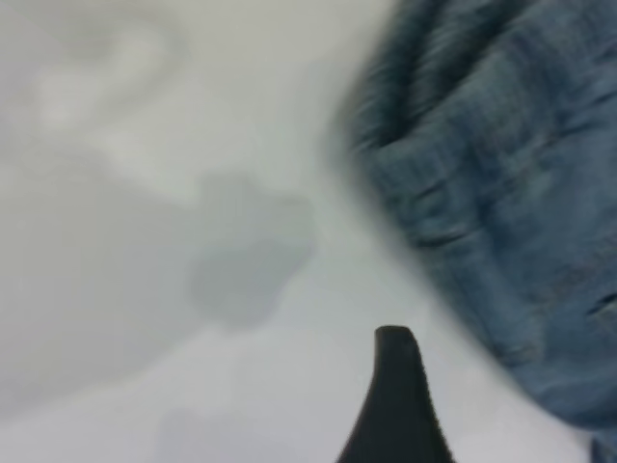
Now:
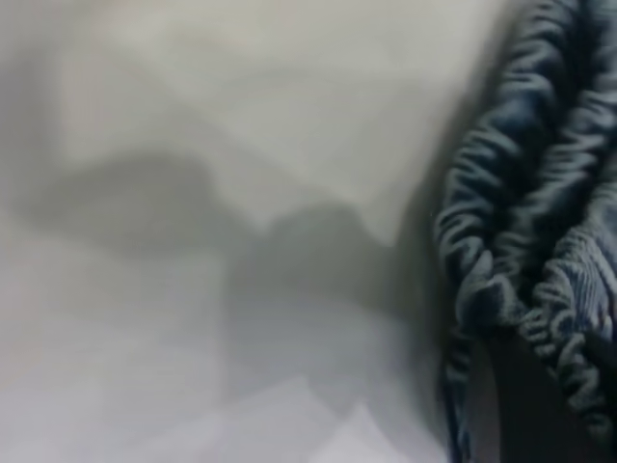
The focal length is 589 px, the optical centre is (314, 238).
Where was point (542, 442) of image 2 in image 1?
on the gripper
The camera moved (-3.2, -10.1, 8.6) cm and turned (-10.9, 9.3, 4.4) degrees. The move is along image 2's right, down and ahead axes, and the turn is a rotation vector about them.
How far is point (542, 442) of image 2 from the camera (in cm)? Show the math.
Same point in image 1: it moves with the camera, so can't triangulate
Depth ≈ 8.3 cm
